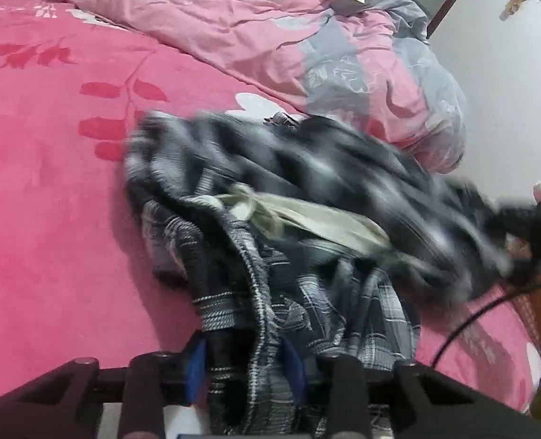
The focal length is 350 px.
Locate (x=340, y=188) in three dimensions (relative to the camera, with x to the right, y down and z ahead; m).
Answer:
(0.044, -0.020, 0.219)

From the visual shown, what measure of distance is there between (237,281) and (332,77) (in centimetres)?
60.3

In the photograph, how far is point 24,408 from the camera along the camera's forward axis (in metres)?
0.056

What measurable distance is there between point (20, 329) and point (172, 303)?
0.081 metres

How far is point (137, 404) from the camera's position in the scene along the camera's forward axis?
0.227ft

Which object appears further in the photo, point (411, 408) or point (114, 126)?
point (114, 126)

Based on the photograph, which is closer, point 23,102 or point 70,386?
point 70,386

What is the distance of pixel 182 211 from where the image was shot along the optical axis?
16.6cm

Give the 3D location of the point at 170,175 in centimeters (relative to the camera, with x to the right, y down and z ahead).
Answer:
(-5.2, -2.4, 18.2)

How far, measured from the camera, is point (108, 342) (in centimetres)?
13.9

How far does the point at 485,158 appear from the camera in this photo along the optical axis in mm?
1544

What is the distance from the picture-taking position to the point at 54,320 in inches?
5.17

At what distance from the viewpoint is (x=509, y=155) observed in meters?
1.435

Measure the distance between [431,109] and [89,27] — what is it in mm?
743

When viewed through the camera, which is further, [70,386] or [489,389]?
[489,389]

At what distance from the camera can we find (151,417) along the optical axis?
6.5 cm

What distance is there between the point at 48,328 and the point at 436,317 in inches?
13.38

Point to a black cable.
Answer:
(478, 316)
